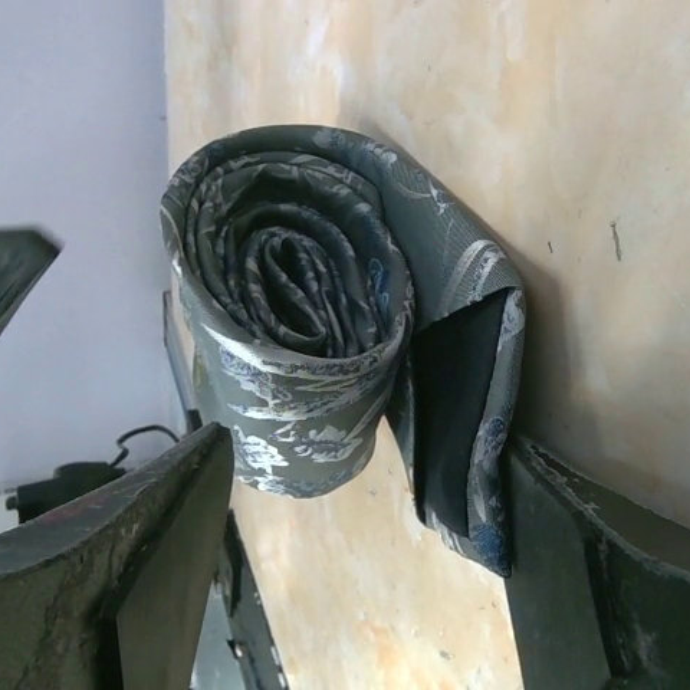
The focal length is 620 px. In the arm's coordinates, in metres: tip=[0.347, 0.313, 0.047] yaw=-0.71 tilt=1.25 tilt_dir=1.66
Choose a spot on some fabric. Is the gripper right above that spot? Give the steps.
Fabric: at (351, 293)
Spot straight below the gripper: (415, 427)
Error right in the image ≈ -0.023 m
Error up in the image ≈ 0.032 m
Image right, in the arm's axes = (cos(yaw), sin(yaw)) = (cos(-0.71), sin(-0.71)) = (0.758, -0.652)
Image up, in the arm's axes = (-sin(yaw), cos(yaw)) = (0.652, 0.758)
Move = error right × image right + error up × image up = -0.023 × (0.758, -0.652) + 0.032 × (0.652, 0.758) = (0.003, 0.039) m
Target = tip + move = (0.347, 0.313) + (0.003, 0.039) = (0.350, 0.352) m
Distance to move = √(0.003² + 0.039²) = 0.039 m
Lined up (within 0.02 m)? 0.039 ≥ 0.02, so no
